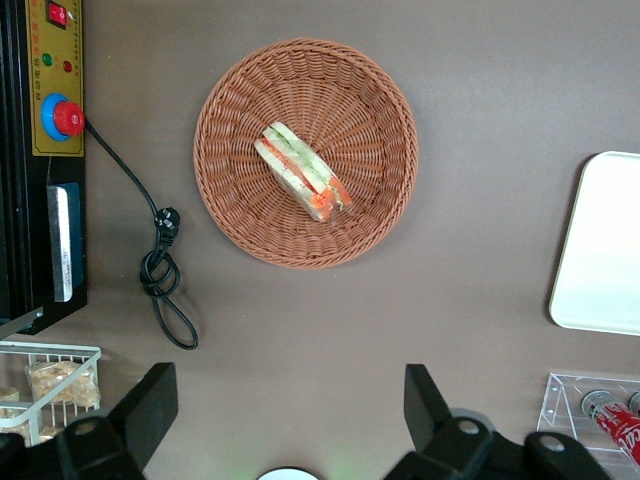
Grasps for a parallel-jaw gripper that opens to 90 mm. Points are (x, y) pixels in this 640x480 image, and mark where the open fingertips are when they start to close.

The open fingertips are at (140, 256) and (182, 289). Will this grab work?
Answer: Yes

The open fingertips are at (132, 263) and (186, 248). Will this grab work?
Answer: Yes

